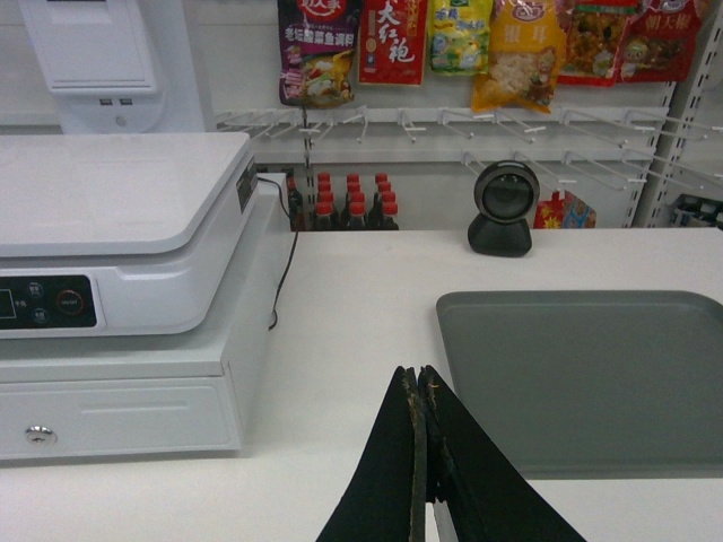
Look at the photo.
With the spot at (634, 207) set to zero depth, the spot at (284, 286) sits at -0.638 m.
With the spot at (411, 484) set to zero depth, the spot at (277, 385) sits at 0.372 m.
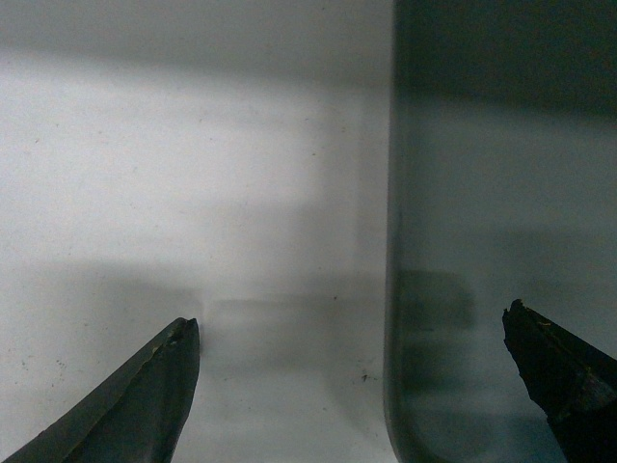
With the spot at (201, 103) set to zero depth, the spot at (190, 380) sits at -0.022 m.
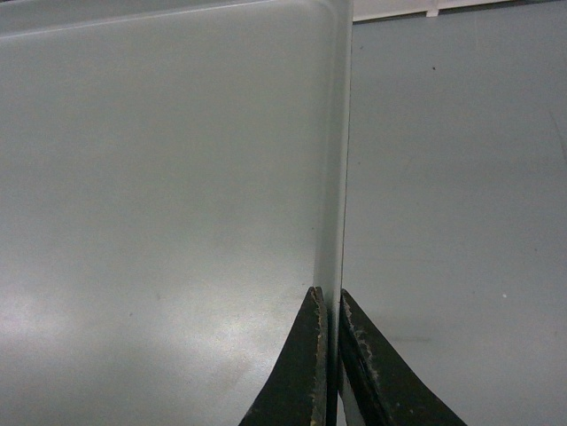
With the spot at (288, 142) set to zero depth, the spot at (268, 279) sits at -0.023 m.
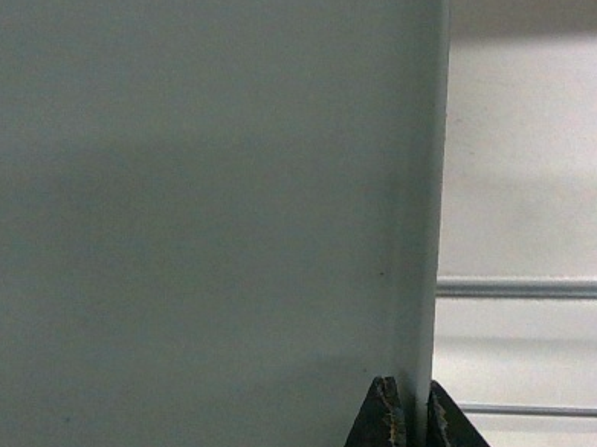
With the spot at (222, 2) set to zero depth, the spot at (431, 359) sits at -0.063 m.
